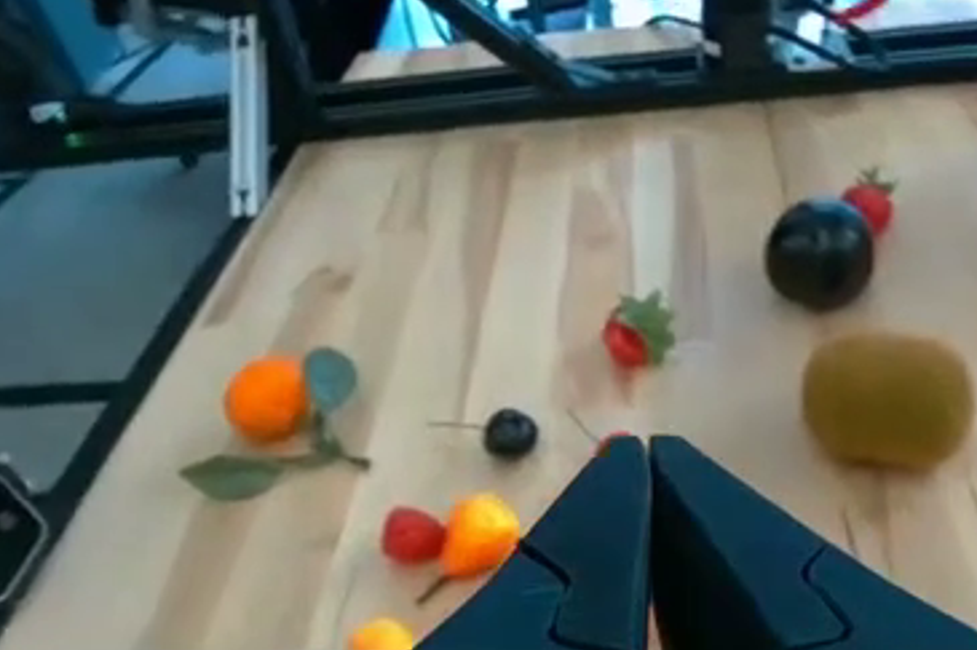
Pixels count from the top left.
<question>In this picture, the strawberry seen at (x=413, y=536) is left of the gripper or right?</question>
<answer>left</answer>
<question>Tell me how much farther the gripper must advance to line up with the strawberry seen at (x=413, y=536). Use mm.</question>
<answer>218 mm</answer>
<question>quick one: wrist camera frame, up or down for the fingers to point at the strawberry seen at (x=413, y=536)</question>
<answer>down</answer>
